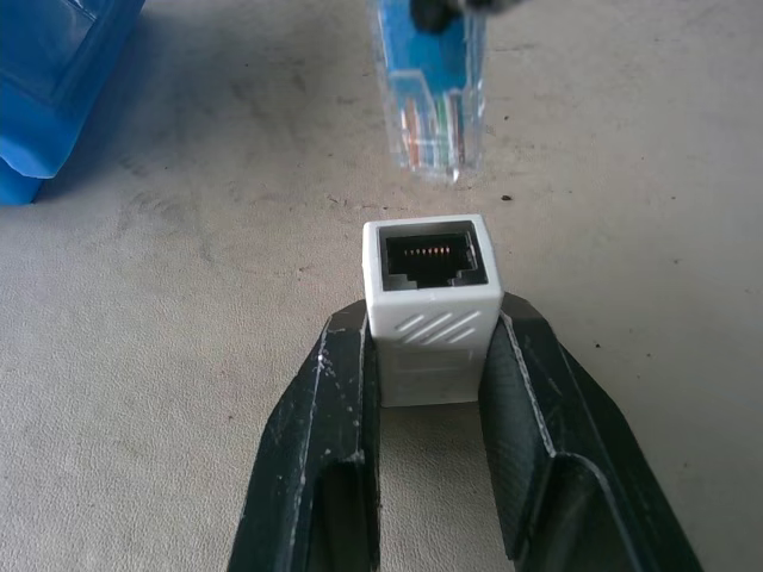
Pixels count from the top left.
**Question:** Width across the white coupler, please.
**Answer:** 2.0 cm.

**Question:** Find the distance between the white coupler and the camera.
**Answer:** 7.1 cm.

